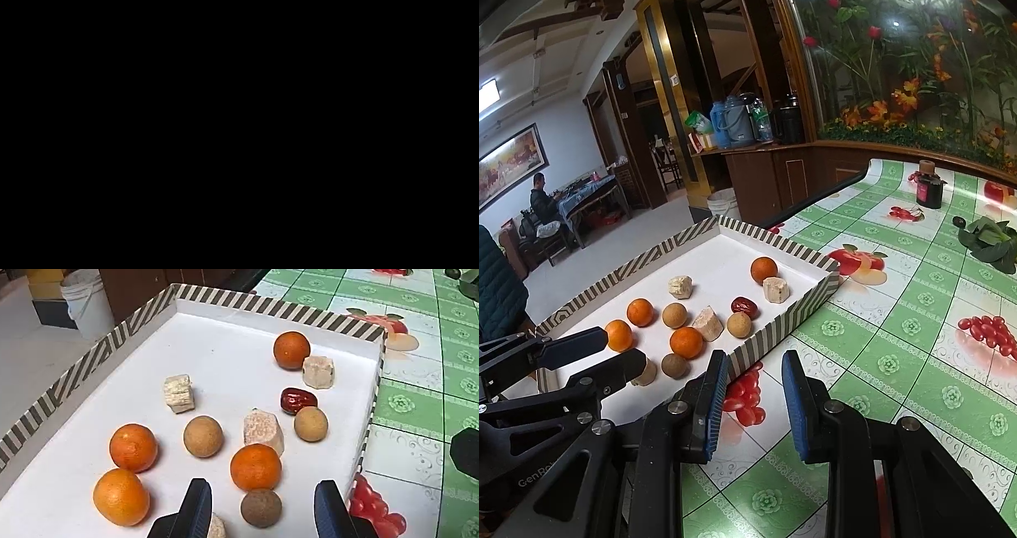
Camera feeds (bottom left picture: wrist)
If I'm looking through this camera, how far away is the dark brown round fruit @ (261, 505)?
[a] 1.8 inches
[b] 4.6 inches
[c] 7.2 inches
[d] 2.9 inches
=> [c] 7.2 inches
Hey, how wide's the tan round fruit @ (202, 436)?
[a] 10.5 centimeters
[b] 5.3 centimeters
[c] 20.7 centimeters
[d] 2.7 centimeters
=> [d] 2.7 centimeters
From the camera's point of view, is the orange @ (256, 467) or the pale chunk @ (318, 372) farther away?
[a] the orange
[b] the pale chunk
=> [b] the pale chunk
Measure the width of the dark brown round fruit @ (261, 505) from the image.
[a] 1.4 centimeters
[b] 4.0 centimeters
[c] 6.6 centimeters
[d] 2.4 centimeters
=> [d] 2.4 centimeters
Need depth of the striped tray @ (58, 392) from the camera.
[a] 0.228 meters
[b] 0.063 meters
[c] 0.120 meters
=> [a] 0.228 meters
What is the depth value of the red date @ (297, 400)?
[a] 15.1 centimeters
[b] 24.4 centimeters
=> [b] 24.4 centimeters
